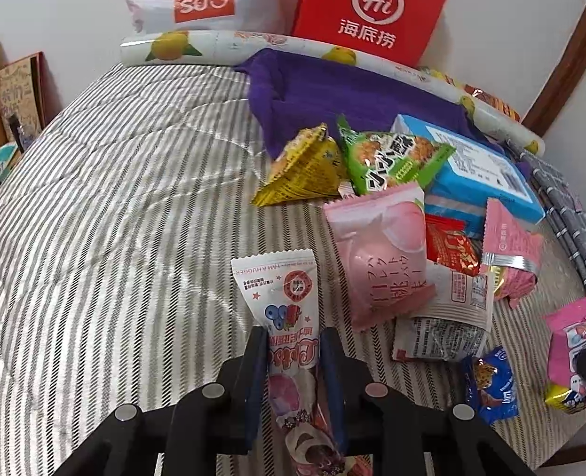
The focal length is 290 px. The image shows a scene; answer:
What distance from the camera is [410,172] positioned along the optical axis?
0.16 meters

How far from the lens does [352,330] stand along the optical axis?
152mm

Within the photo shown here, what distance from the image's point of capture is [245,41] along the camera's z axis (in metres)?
0.34

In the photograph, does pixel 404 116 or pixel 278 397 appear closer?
pixel 278 397

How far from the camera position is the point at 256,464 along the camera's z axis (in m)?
0.10

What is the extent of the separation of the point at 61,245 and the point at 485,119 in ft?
2.11

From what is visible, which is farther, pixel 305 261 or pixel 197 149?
pixel 197 149

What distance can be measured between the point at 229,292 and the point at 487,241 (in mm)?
183

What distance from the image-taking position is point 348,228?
136 mm

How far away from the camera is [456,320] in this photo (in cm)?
14.3

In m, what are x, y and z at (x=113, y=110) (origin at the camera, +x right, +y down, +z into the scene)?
(-0.198, -0.147, 0.255)

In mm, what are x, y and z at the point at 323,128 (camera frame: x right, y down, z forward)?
(18, -66, 163)

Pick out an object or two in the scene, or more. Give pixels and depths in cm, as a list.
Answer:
- small blue packet [493, 387]: 12.6 cm
- green pack [392, 157]: 16.8 cm
- yellow triangular pack [303, 166]: 17.8 cm
- blue box [477, 171]: 19.4 cm
- striped table cover [110, 218]: 16.5 cm
- pink peach pack [378, 256]: 13.5 cm

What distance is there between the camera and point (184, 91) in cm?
30.0

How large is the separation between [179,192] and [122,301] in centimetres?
8.9

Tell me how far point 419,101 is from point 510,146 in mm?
195

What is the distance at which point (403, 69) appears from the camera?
0.38m

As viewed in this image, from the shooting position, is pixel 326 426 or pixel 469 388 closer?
pixel 326 426
